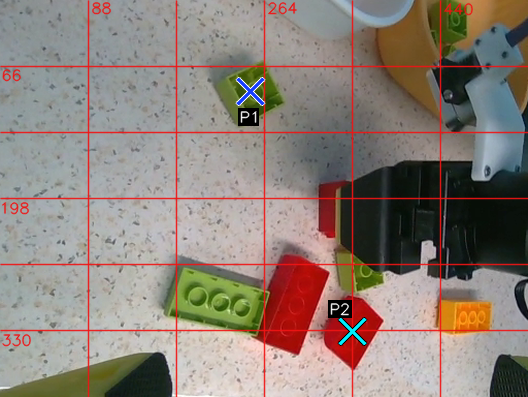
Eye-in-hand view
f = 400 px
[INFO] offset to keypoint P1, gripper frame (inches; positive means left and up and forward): +2, +1, +8
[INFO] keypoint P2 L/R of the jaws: right
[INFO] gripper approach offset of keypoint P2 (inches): 7
